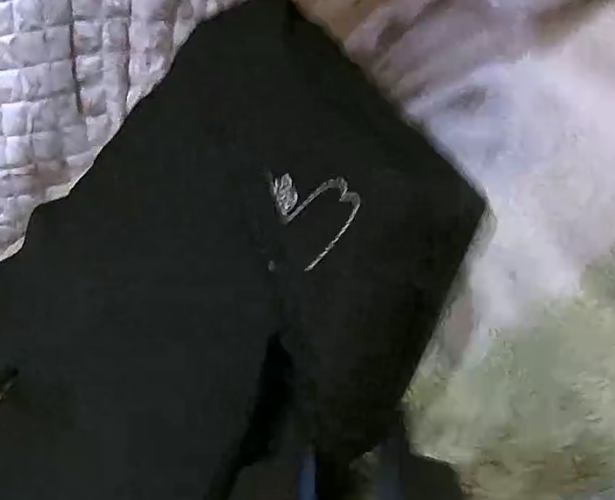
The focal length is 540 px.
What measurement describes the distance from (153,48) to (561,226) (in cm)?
45.8

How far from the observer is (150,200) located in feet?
0.989

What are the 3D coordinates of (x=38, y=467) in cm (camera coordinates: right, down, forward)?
(-15.7, 12.1, 26.1)

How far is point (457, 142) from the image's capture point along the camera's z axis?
184 mm

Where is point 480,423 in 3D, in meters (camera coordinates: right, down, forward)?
(0.045, 0.045, 0.129)

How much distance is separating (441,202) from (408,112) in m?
0.074

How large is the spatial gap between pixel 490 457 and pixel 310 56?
20.4 centimetres

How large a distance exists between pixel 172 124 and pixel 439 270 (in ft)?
0.752

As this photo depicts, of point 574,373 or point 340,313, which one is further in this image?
point 340,313

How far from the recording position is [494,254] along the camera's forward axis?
0.151 meters

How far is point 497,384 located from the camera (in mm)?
132

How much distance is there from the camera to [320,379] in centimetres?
14.2

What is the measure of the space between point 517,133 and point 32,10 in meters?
0.466

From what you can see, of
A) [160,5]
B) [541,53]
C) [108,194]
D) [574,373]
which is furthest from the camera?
[160,5]

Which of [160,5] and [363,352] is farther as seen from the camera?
[160,5]

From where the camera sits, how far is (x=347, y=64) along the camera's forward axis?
0.245 meters

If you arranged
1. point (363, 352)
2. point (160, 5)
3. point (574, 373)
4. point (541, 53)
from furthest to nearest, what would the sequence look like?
point (160, 5) → point (541, 53) → point (363, 352) → point (574, 373)

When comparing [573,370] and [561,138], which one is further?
[561,138]

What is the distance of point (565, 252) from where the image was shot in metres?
0.136

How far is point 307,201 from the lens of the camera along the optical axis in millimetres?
179

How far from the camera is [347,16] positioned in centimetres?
31.4

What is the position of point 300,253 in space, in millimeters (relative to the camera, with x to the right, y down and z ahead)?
(-2, 1, 168)

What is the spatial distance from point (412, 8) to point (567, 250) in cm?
18.3
